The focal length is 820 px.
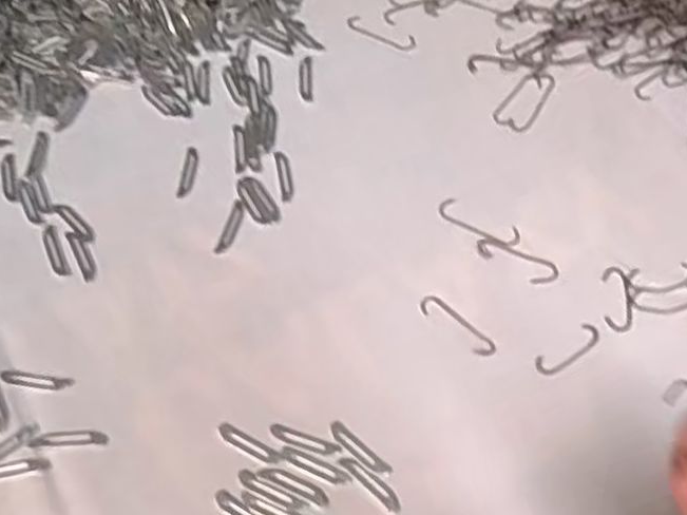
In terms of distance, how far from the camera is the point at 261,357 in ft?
1.288

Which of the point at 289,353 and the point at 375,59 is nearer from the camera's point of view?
the point at 289,353

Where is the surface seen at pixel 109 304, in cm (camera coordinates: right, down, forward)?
(-11.6, 2.3, 41.0)

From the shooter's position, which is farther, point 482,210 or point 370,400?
point 482,210

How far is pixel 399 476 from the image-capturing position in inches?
14.27

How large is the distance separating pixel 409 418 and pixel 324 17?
0.246 meters

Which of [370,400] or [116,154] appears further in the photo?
[116,154]

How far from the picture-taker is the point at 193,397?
1.267 feet

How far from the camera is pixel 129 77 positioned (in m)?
0.473

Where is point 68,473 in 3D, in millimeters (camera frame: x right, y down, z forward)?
(-124, 97, 374)

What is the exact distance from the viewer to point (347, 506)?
1.174 feet

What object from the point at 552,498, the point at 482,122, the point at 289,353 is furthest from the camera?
the point at 482,122

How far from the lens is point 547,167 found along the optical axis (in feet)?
1.399

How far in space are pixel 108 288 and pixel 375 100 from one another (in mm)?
175

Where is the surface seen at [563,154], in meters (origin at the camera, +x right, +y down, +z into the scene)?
(0.116, -0.054, 0.429)

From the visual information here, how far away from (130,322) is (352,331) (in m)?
0.110

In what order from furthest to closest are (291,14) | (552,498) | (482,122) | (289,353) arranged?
(291,14), (482,122), (289,353), (552,498)

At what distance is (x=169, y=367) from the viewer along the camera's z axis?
39.3 cm

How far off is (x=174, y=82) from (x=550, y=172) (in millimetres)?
216

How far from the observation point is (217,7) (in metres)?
0.485

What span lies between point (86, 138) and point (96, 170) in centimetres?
2.2

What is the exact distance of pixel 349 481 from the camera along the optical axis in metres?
0.363

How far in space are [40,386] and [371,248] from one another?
0.172 meters
